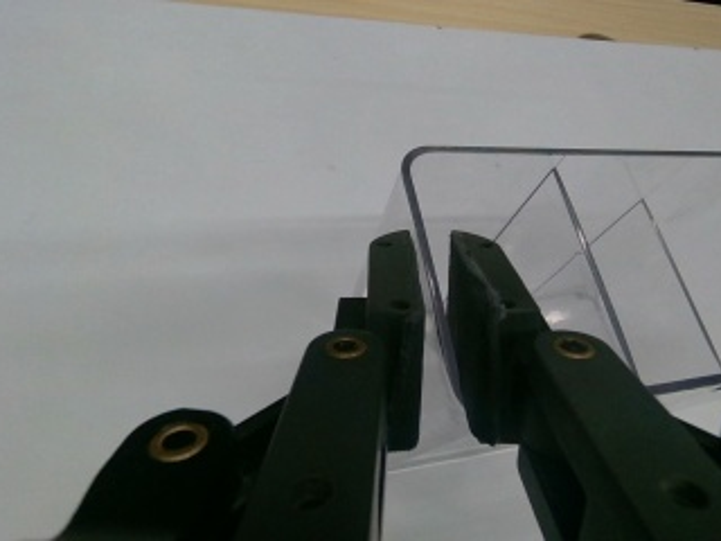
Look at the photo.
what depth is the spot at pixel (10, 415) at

16.4 centimetres

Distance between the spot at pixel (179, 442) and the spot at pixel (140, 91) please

21.5 centimetres

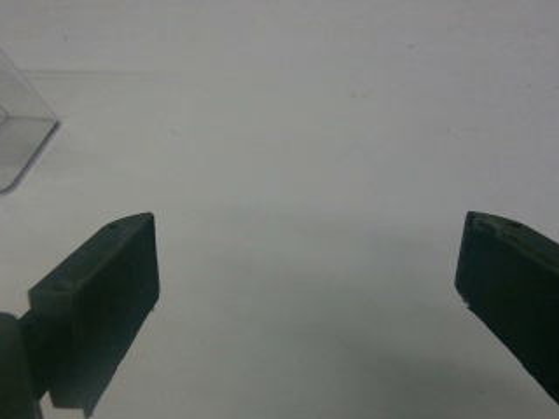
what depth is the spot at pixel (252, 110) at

21.2 centimetres

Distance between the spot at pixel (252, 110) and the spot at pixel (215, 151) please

3.3 centimetres

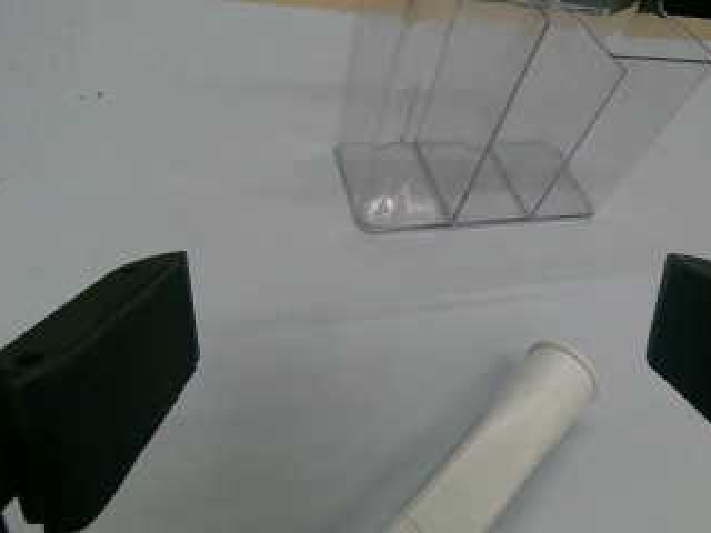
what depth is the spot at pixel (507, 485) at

13.8 centimetres

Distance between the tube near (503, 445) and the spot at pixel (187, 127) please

19.3 centimetres

